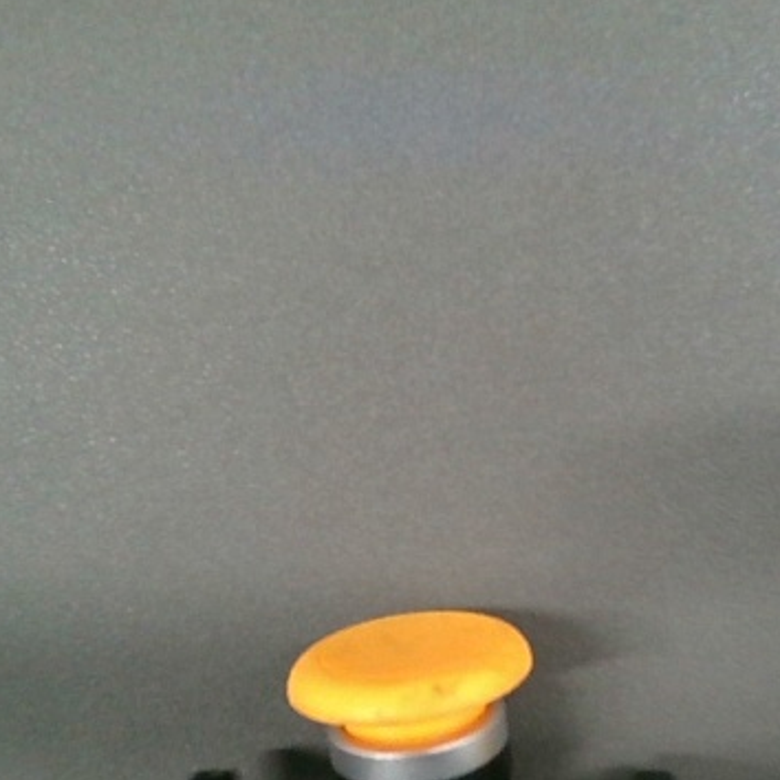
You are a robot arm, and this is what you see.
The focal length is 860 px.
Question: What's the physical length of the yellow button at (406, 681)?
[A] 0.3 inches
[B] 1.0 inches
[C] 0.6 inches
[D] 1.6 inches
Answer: D

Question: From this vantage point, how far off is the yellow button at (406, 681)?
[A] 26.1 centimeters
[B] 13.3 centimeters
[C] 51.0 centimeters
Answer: B

